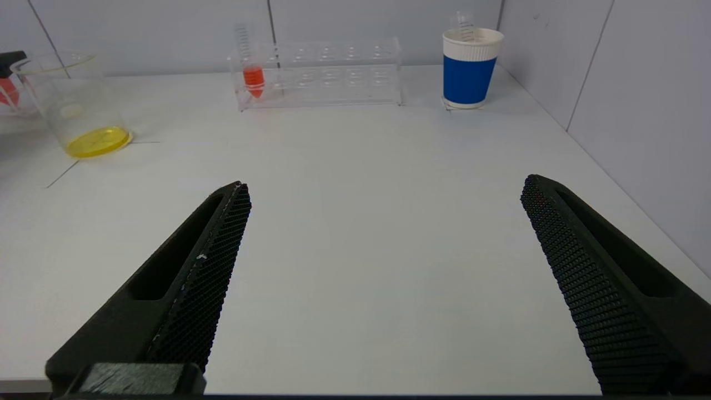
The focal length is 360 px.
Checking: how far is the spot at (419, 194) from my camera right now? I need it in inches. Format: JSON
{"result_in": 14.0}
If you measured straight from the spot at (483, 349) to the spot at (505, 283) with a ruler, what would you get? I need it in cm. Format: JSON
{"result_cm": 6.0}
